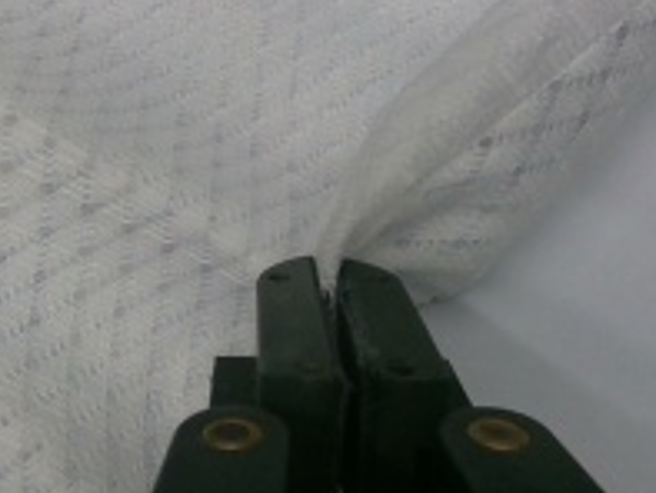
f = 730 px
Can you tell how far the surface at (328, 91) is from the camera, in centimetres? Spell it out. Fifteen centimetres
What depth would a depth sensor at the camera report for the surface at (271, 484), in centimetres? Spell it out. Six centimetres
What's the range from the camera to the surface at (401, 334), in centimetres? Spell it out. Eight centimetres
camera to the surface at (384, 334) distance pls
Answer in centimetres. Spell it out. Eight centimetres
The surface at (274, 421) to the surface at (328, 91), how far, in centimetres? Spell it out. Nine centimetres
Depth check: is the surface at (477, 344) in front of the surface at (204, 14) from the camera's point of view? Yes
